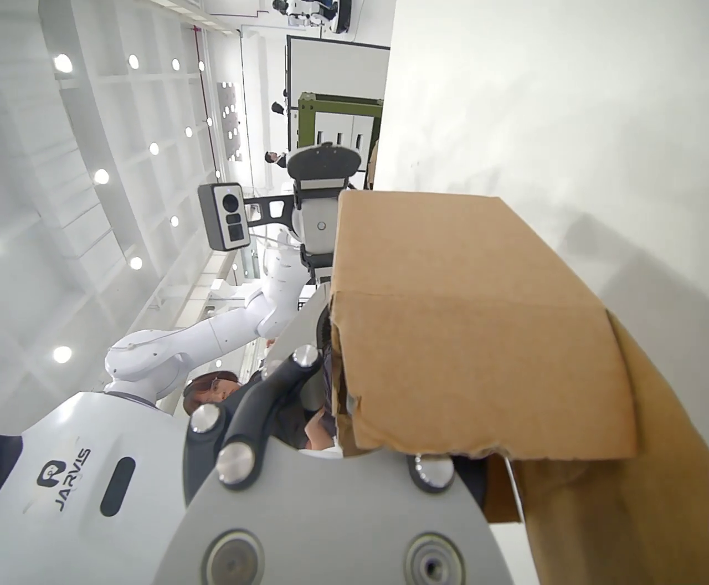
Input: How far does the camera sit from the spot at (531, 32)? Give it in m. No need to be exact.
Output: About 0.15 m.
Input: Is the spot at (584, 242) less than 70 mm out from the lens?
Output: No.
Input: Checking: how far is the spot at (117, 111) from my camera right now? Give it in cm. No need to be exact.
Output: About 427 cm.
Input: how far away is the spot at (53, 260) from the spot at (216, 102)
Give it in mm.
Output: About 4885 mm.
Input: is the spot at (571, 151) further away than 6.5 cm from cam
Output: Yes.
